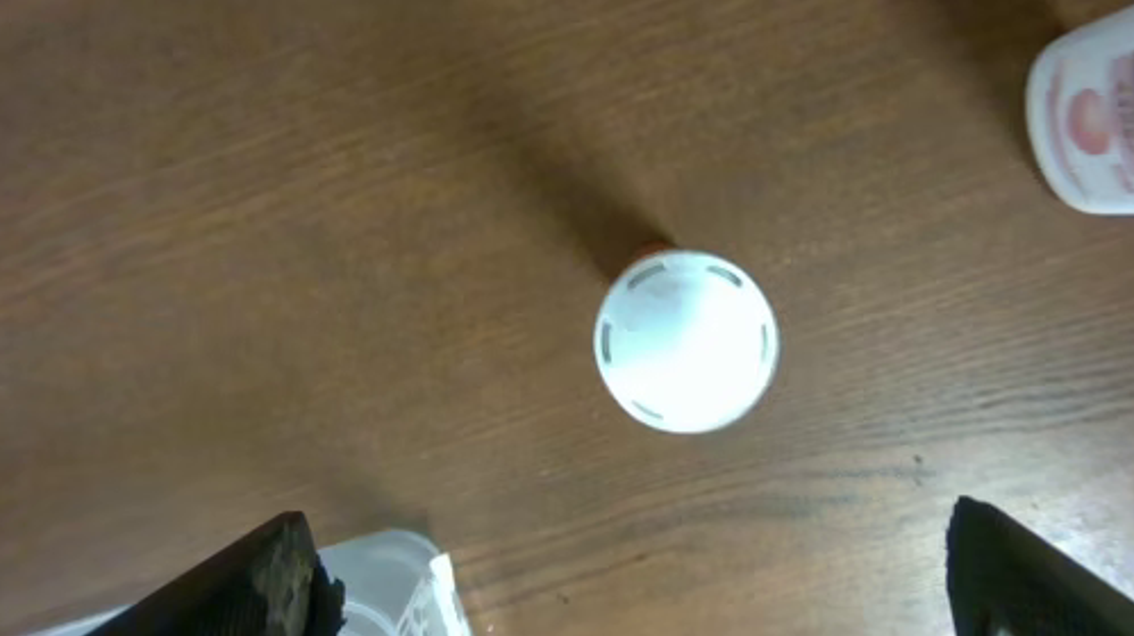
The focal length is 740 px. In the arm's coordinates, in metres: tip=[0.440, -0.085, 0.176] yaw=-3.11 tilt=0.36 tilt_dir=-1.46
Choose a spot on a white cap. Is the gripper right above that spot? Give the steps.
White cap: pixel (687, 339)
Spot straight below the gripper: (618, 340)
Offset right in the image: about 0.014 m
Offset up in the image: about 0.022 m
Image right, in the arm's axes = (cos(yaw), sin(yaw)) = (cos(-3.11), sin(-3.11)) = (-1.000, -0.032)
Image up, in the arm's axes = (-sin(yaw), cos(yaw)) = (0.032, -1.000)
Move = offset right * image right + offset up * image up = 0.014 * (-1.000, -0.032) + 0.022 * (0.032, -1.000) = (-0.013, -0.022) m
Goal = tip + move = (0.440, -0.085) + (-0.013, -0.022) = (0.427, -0.107) m
Length of the move = sqrt((-0.013)^2 + (-0.022)^2) = 0.026 m
Lined up (within 0.02 m)? 0.026 >= 0.02, so no
